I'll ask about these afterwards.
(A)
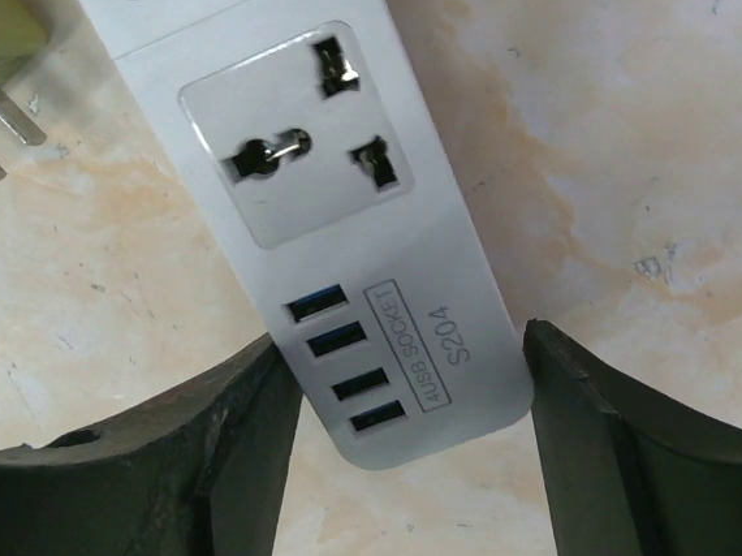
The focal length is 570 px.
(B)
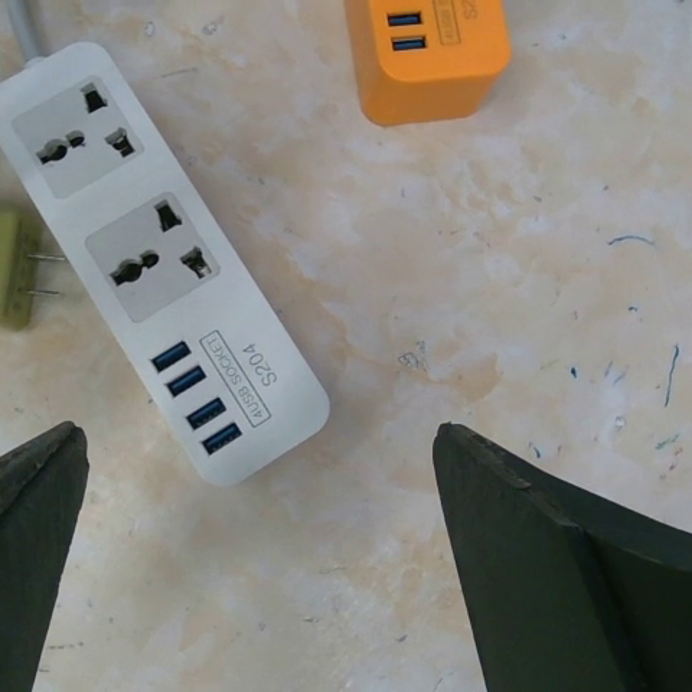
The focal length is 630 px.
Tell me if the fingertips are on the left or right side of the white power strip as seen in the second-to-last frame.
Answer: right
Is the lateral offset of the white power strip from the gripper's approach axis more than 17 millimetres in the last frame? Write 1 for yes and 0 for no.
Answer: 1
